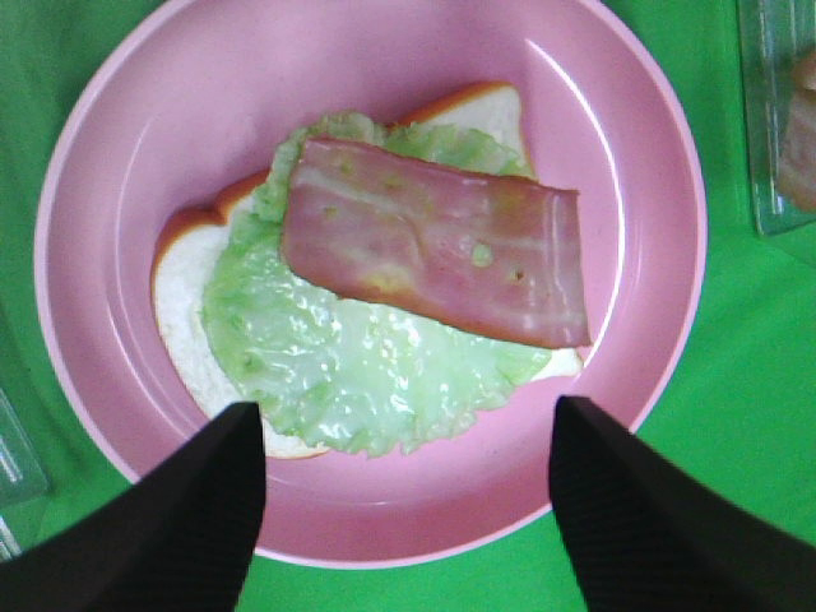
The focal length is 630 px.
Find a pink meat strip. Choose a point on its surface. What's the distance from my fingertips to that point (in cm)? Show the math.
Where the fingertips would meet: at (405, 443), depth ≈ 12.1 cm
Pink meat strip: at (434, 244), depth ≈ 17.4 cm
Forward = object depth − fingertip depth = 17.4 − 12.1 = 5.3 cm
Right of the fingertips ≈ 0.8 cm
Down from the fingertips ≈ -4.1 cm
Straight-line distance = √(forward² + right² + down²) = √(5.3² + 0.8² + (-4.1)²) = 6.7 cm
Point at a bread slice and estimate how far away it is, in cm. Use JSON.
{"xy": [193, 307], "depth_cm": 19.6}
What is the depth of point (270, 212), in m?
0.19
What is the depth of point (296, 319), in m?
0.20
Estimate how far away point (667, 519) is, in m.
0.08
